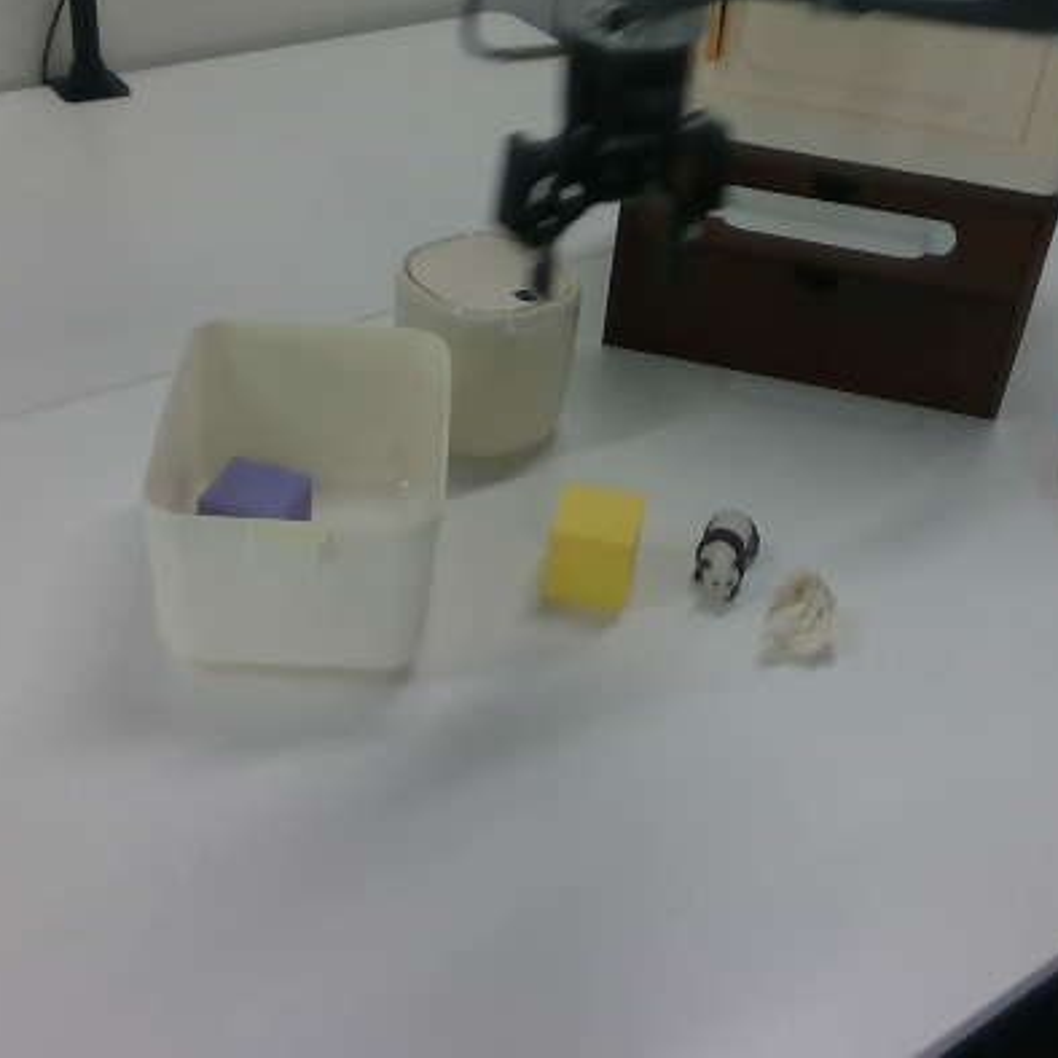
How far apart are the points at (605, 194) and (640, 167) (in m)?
0.026
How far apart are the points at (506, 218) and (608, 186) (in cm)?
6.3
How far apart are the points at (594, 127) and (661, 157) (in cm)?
5.4
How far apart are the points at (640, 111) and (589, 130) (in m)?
0.038
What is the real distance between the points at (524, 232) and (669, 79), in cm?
12.2
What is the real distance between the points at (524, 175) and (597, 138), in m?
0.049
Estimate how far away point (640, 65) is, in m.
0.902
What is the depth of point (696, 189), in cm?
101.8
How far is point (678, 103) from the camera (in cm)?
92.7
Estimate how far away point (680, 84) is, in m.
0.921
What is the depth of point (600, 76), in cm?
91.1
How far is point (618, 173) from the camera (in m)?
0.954
